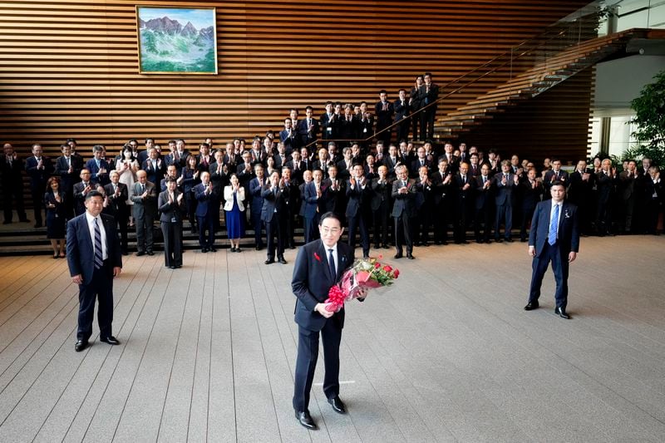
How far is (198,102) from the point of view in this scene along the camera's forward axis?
13570mm

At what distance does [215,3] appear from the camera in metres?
13.2

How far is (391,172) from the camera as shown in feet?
35.2

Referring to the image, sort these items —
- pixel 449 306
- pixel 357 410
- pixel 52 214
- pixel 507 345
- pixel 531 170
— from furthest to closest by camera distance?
pixel 531 170, pixel 52 214, pixel 449 306, pixel 507 345, pixel 357 410

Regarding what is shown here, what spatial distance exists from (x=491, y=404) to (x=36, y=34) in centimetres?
1348

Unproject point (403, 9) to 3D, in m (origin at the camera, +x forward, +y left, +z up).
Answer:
(14.16, -1.96, 5.84)

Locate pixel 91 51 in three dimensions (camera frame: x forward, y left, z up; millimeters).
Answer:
(12875, 6030, 4270)

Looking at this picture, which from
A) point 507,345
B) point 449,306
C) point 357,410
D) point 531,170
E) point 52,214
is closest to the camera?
point 357,410

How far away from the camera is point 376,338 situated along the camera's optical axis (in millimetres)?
5414

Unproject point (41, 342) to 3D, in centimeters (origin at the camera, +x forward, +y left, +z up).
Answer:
(531, 301, -125)

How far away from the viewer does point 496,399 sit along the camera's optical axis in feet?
13.4

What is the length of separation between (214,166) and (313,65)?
201 inches

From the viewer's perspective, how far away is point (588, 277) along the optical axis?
26.0 feet

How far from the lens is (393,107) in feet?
41.9

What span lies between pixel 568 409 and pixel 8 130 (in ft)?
45.2

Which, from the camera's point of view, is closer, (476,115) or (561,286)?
(561,286)

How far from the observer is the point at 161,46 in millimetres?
13094

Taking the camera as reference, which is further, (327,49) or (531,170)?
(327,49)

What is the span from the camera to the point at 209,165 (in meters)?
10.6

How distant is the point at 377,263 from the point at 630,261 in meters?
7.50

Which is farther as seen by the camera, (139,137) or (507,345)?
(139,137)

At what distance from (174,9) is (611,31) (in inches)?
440

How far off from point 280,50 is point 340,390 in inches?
448
